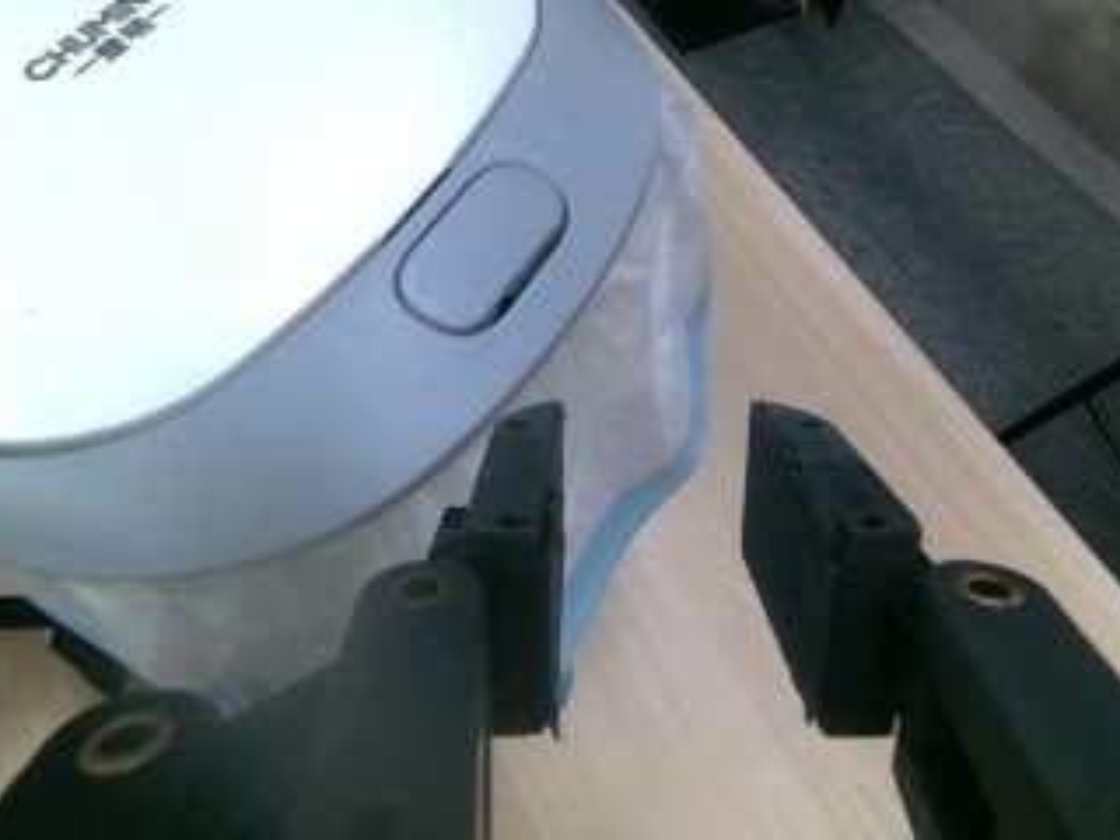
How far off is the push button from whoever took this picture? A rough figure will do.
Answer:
15 centimetres or so.
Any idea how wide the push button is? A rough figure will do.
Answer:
My estimate is 2 centimetres.
